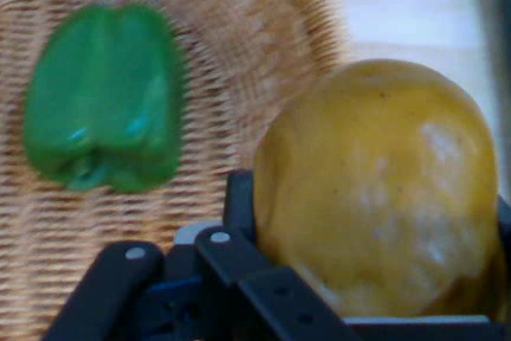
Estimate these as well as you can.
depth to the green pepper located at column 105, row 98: 305mm.
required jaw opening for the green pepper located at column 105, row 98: 70mm.
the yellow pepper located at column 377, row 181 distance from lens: 138mm.
